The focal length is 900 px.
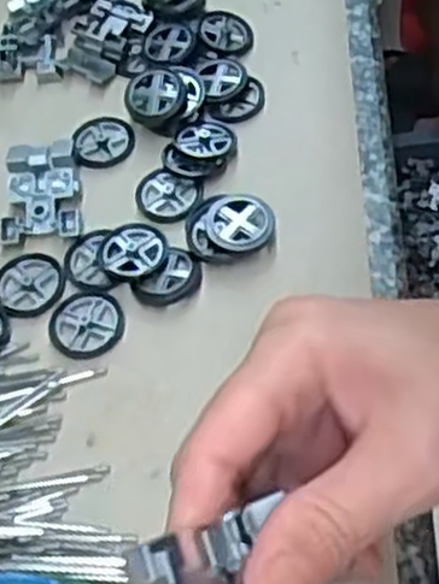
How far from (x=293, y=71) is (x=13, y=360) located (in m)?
0.18

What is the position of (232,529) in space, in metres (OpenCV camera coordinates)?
(0.004, 0.055, 0.226)

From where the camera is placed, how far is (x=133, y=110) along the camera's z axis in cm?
40.2

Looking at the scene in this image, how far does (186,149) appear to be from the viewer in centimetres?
39.2

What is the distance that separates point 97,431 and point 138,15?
0.21 meters

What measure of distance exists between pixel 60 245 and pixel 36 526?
113 millimetres

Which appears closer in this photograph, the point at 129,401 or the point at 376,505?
the point at 376,505

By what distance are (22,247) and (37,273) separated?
0.01 meters

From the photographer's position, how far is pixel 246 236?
35.8 centimetres

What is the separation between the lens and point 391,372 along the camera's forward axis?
0.23m

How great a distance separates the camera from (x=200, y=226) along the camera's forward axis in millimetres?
369

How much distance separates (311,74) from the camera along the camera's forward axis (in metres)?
0.42

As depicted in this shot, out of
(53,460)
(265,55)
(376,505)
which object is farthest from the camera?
(265,55)

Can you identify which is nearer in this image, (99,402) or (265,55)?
(99,402)

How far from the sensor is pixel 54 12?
17.25 inches

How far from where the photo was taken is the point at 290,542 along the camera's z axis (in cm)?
22.2

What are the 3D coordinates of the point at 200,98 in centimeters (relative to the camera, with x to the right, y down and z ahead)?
(-0.9, -8.8, 40.6)

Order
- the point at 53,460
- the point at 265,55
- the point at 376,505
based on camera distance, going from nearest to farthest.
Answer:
the point at 376,505 → the point at 53,460 → the point at 265,55

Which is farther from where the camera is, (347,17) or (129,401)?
(347,17)

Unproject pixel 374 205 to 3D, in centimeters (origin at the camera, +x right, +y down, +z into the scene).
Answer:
(6.5, -3.6, 37.5)

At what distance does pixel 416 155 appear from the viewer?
993 millimetres

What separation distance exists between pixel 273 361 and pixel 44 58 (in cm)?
26.0
